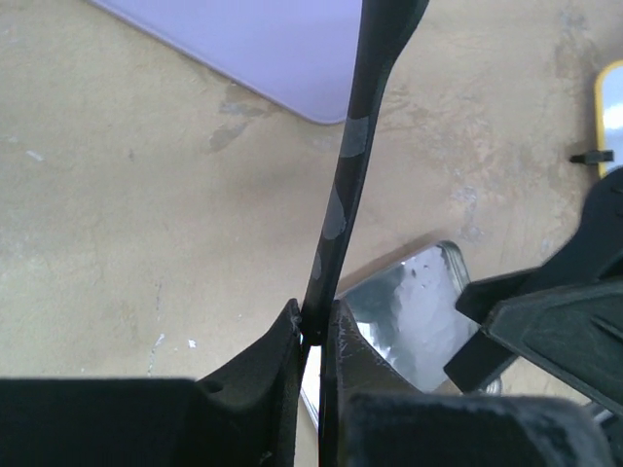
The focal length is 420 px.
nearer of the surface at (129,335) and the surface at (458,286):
The surface at (129,335).
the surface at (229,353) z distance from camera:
31.6 centimeters.
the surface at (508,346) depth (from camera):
13.7 centimeters.
